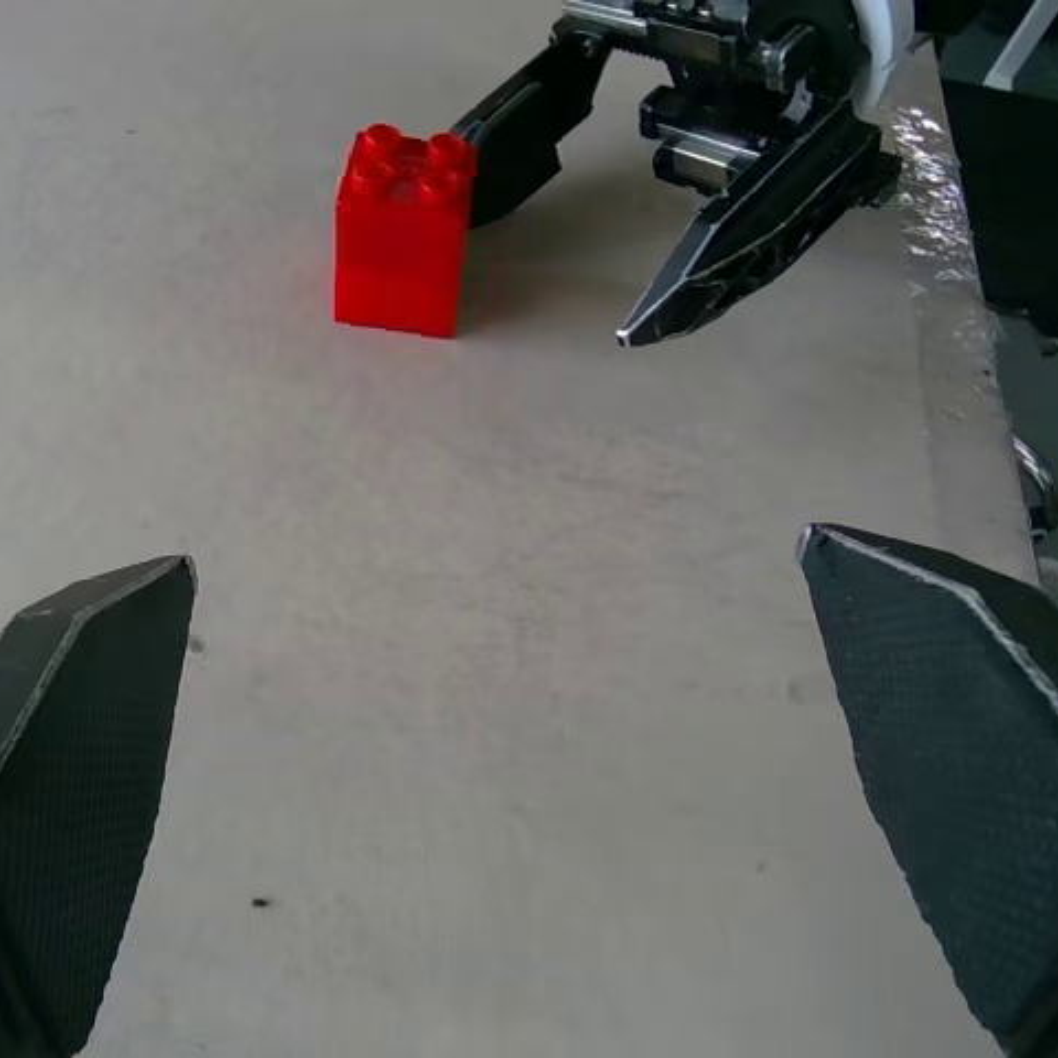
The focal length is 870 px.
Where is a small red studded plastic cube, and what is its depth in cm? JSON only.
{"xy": [404, 197], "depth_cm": 20.8}
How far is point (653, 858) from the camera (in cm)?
15.2
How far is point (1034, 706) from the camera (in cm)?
6.4
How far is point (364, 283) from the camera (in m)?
0.222
